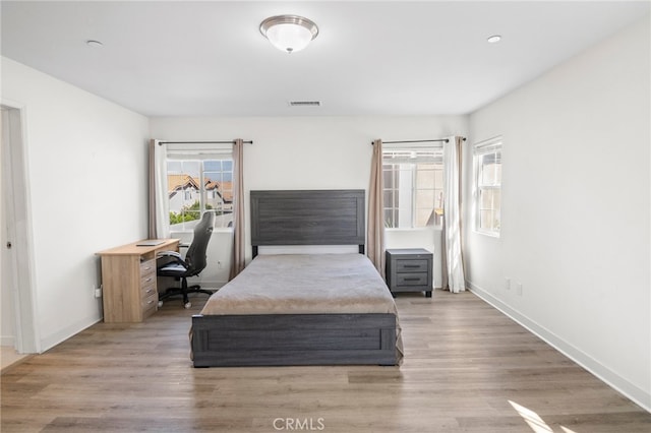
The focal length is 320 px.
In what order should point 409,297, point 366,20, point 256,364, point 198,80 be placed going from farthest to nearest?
point 409,297 > point 198,80 > point 256,364 > point 366,20

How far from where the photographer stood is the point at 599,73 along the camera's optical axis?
232 cm

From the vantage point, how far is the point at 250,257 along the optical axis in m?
4.52

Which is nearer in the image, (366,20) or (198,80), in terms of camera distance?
(366,20)

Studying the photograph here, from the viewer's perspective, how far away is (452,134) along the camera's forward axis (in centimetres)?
448

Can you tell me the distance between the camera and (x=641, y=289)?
204 cm

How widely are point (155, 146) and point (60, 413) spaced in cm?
331

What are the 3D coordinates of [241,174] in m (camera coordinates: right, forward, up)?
(-1.16, 4.38, 0.59)

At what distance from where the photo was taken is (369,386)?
2.23 metres

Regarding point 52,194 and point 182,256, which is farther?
point 182,256

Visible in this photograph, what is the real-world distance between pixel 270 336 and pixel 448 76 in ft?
9.20

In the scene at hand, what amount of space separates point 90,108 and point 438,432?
4.28m

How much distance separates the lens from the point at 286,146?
14.7 ft

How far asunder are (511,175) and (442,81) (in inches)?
51.9

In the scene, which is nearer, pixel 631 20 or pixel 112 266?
pixel 631 20

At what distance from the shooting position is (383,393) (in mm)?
2154

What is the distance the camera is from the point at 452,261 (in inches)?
174

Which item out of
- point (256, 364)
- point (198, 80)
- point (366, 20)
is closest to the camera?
point (366, 20)

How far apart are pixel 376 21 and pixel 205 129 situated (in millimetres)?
3215

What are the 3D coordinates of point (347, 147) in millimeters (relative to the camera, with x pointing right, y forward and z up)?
(310, 4477, 974)

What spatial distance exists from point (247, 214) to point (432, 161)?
9.10 feet

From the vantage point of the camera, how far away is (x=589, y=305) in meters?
2.45

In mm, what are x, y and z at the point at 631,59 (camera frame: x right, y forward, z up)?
(2016, 2082, 1037)
